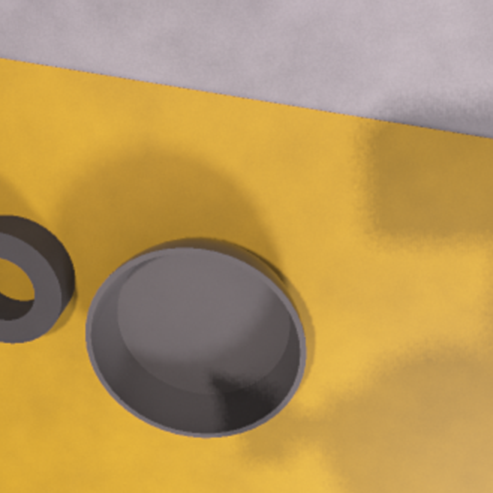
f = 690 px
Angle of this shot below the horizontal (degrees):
65
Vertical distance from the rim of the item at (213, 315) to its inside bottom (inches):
0.9
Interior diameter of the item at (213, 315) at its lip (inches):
3.6
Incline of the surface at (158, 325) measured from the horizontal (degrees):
0
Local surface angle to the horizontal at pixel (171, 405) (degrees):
74
